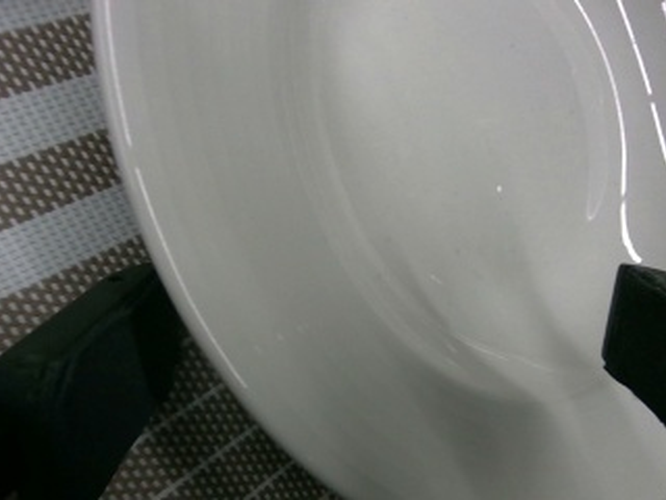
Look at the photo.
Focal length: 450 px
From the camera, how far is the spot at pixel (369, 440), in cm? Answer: About 8.0 centimeters from the camera.
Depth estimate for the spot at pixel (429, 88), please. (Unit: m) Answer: Roughly 0.121 meters from the viewpoint.
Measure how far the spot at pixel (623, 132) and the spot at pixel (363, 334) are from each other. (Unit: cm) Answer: Around 12.8 centimeters, point to point.
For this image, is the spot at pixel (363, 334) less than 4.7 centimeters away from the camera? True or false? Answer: False.
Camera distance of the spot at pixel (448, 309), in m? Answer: Its depth is about 0.117 meters.
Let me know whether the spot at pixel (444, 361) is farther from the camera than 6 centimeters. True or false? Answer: True.
